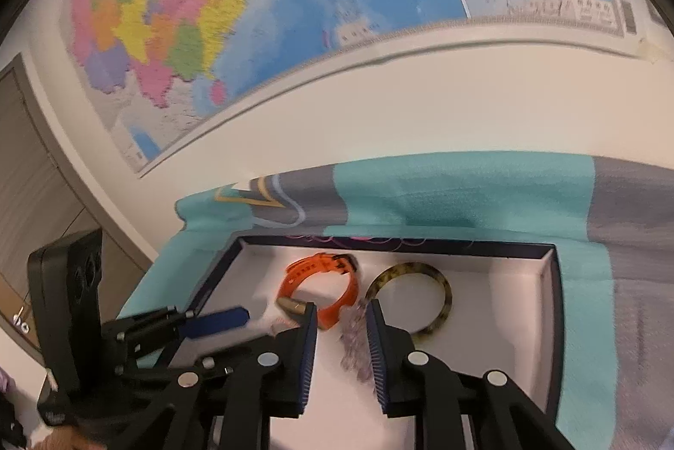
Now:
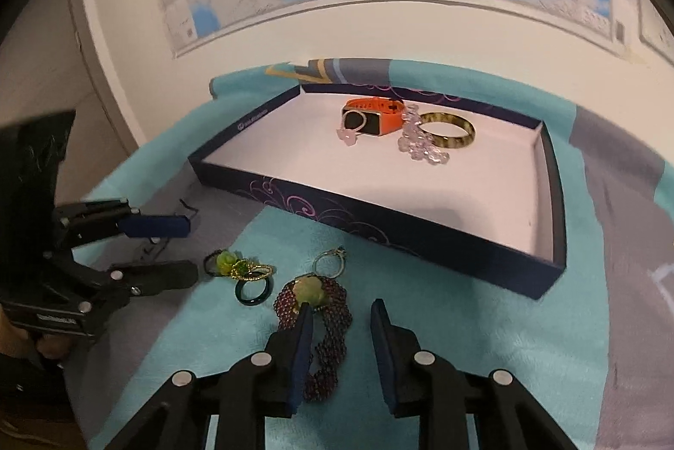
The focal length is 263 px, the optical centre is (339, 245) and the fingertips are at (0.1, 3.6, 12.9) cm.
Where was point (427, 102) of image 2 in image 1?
[382, 250]
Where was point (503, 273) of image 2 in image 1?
out of view
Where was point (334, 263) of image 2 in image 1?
out of view
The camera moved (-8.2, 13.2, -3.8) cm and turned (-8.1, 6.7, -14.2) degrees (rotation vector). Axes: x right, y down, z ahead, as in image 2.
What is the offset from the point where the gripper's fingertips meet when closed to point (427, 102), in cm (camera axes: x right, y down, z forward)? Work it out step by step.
In image 1: (382, 250)
Lens distortion: too large to triangulate
Depth ≈ 23.7 cm
Right of the camera ≈ 9.3 cm
Down from the camera ≈ -15.1 cm
Offset = (right, down, depth) - fingertips = (9.3, -15.1, 23.7) - (0.1, 3.6, 12.9) = (9.2, -18.7, 10.8) cm
If I closed now, would that point be between the fingertips? no
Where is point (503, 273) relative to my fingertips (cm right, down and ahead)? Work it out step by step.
In image 1: out of view, so can't triangulate
Depth ≈ 11.4 cm
Right of the camera ≈ 8.3 cm
Down from the camera ≈ 1.4 cm
Offset = (right, down, depth) - fingertips = (8.3, 1.4, 11.4) - (0.1, 3.6, 12.9) = (8.2, -2.2, -1.5) cm
If I closed now, would that point be between the fingertips? no
